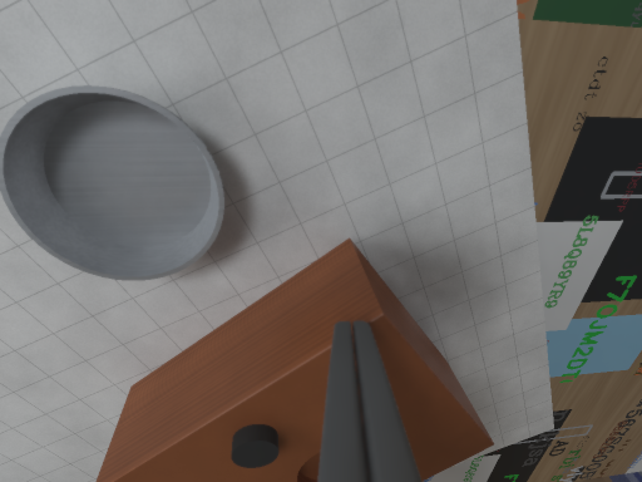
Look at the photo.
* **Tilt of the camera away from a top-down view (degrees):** 31
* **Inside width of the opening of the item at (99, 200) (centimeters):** 7.1
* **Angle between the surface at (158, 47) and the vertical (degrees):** 90
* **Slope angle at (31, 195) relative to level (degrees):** 72
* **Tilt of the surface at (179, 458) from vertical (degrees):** 90
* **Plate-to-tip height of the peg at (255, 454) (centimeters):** 0.7
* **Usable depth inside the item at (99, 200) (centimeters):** 1.6
